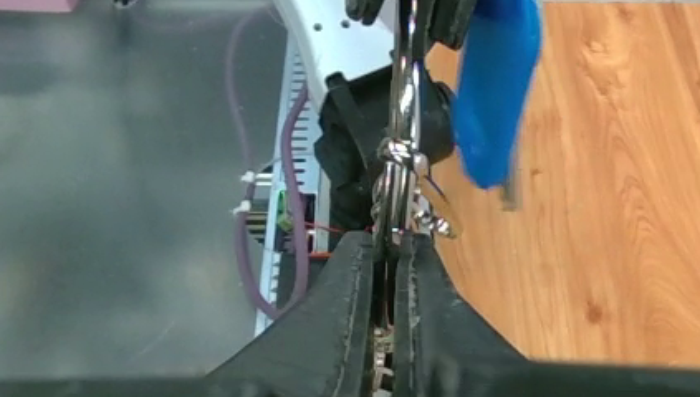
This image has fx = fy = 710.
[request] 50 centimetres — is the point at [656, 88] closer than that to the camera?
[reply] no
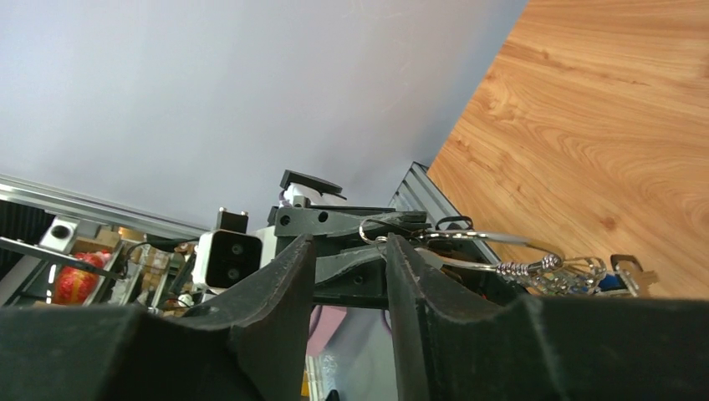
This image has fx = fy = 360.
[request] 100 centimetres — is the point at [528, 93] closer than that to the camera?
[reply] yes
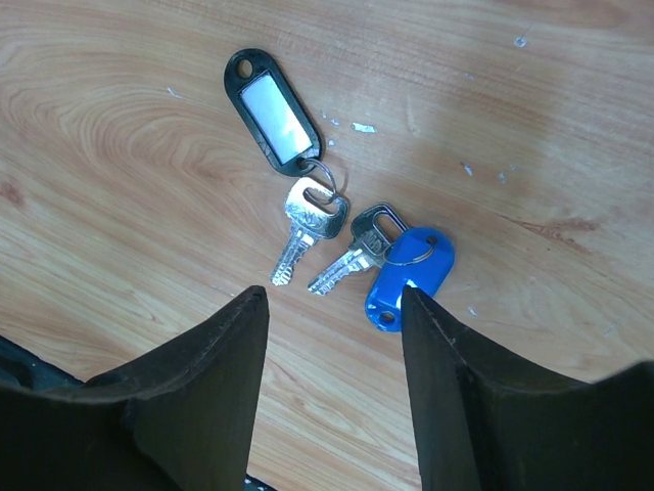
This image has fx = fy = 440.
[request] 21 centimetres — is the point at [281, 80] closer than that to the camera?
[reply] yes
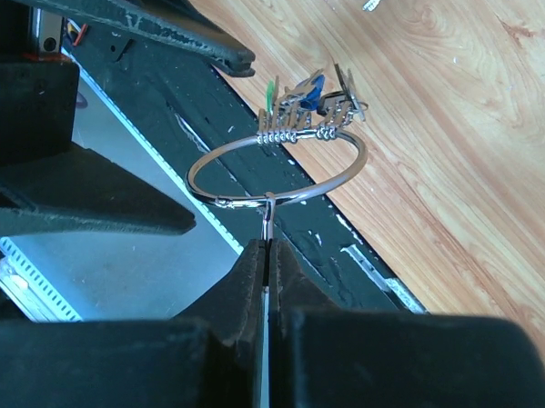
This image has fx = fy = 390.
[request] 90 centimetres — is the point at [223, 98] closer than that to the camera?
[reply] yes
